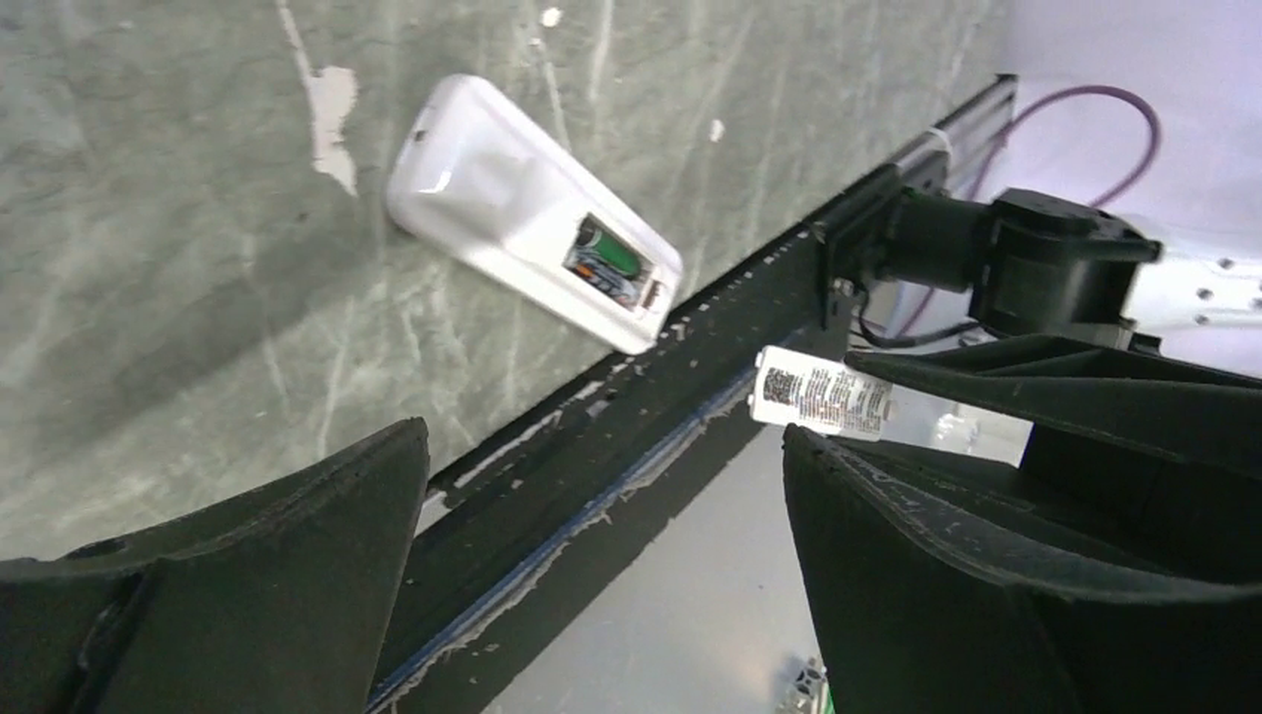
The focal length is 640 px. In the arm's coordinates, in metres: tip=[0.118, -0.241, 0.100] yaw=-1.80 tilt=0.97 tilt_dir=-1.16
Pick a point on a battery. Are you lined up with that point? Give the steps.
Battery: pixel (597, 238)
Where the gripper would land, going straight down: (395, 344)
Error right in the picture ≈ 0.070 m
Error up in the picture ≈ 0.028 m
Picture right, in the arm's axes = (cos(yaw), sin(yaw)) = (cos(-1.80), sin(-1.80)) = (-0.227, -0.974)
Picture up, in the arm's axes = (-sin(yaw), cos(yaw)) = (0.974, -0.227)
Move = error right × picture right + error up × picture up = 0.070 × (-0.227, -0.974) + 0.028 × (0.974, -0.227) = (0.011, -0.075) m
Target = tip + move = (0.118, -0.241) + (0.011, -0.075) = (0.129, -0.316) m
Length of the move = √(0.011² + (-0.075)²) = 0.076 m
Lined up (within 0.02 m)? 0.076 ≥ 0.02, so no
